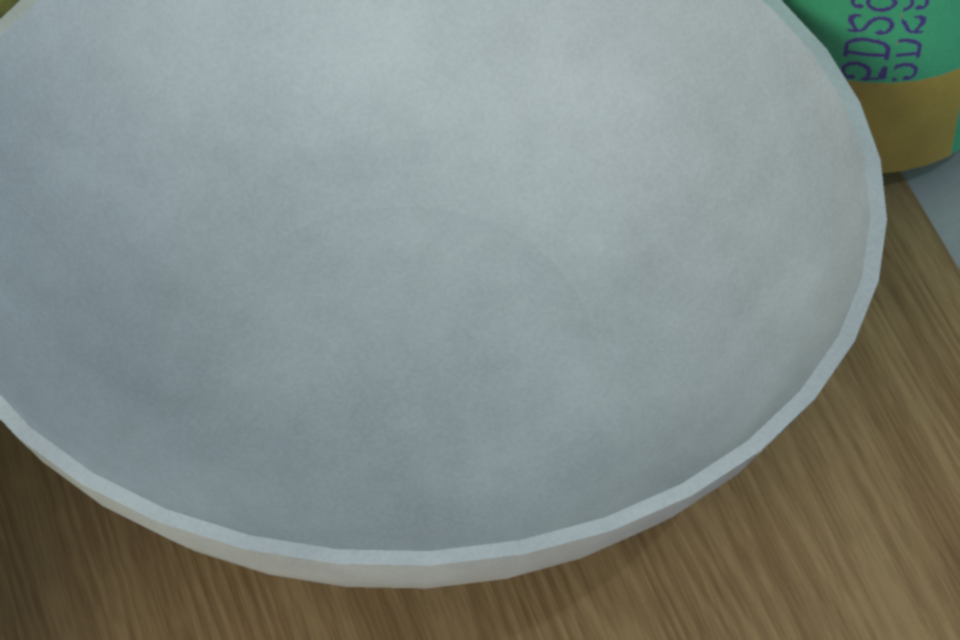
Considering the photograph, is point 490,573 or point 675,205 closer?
point 490,573

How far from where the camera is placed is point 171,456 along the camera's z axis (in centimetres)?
56.2

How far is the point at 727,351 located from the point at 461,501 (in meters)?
0.059

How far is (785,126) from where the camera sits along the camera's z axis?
0.586 m

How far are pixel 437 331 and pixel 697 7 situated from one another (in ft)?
0.275

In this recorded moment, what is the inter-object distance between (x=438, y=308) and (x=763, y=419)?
8.5 cm

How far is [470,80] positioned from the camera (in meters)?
0.622

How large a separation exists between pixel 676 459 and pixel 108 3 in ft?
0.491

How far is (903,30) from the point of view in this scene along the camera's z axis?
1.935 feet

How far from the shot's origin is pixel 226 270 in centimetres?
60.1

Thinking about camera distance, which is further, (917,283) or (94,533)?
(917,283)

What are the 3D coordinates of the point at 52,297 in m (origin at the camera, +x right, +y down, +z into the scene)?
(-0.082, -0.004, 0.575)

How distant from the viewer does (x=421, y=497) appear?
0.562 meters

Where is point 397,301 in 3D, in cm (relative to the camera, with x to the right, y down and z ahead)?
(-1.6, -0.4, 59.6)

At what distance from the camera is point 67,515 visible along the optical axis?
0.564 metres

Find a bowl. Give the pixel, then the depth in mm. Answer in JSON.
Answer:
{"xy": [421, 267], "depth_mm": 602}

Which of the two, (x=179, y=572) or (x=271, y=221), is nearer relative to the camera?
(x=179, y=572)

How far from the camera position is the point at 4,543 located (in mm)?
559
